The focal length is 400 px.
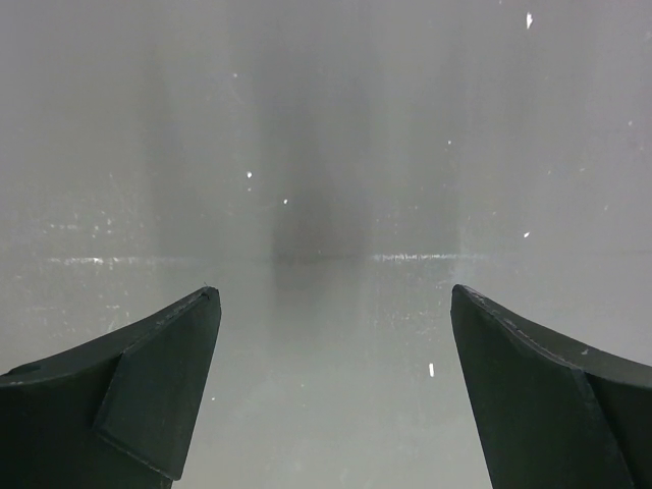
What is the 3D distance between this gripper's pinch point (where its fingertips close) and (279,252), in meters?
0.059

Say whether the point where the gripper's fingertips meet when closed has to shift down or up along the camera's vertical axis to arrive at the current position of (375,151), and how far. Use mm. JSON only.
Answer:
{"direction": "up", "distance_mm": 65}

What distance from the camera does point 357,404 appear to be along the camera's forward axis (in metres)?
0.220

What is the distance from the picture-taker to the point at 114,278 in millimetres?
192

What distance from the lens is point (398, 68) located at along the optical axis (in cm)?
18.9

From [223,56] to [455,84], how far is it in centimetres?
11.1

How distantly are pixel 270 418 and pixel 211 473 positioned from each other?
46mm

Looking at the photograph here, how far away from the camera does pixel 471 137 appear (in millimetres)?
200

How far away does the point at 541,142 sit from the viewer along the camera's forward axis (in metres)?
0.204

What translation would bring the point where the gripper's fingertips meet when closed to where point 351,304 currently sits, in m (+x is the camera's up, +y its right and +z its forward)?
(-0.012, 0.010, 0.060)

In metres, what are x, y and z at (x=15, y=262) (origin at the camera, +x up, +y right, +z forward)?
(-0.008, -0.148, 0.185)

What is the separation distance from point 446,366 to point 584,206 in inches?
4.53

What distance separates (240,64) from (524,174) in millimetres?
151

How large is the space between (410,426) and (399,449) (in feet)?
0.052

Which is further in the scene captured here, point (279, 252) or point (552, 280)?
point (552, 280)

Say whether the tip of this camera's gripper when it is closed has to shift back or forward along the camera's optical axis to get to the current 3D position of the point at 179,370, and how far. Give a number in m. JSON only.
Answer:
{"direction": "back", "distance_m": 0.037}

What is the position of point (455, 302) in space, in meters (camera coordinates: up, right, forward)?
(-0.021, 0.045, 0.145)

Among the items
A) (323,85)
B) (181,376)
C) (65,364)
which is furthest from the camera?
(323,85)

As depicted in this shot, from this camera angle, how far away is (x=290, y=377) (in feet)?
0.697

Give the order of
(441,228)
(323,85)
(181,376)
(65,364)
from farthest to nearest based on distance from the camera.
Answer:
(441,228), (323,85), (181,376), (65,364)

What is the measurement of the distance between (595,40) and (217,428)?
0.280 meters

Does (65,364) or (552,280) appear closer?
(65,364)

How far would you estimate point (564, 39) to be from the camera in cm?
19.5

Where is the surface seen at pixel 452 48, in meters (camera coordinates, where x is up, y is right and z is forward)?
(0.095, 0.059, 0.190)

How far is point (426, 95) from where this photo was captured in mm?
193

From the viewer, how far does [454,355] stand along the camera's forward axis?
221 millimetres
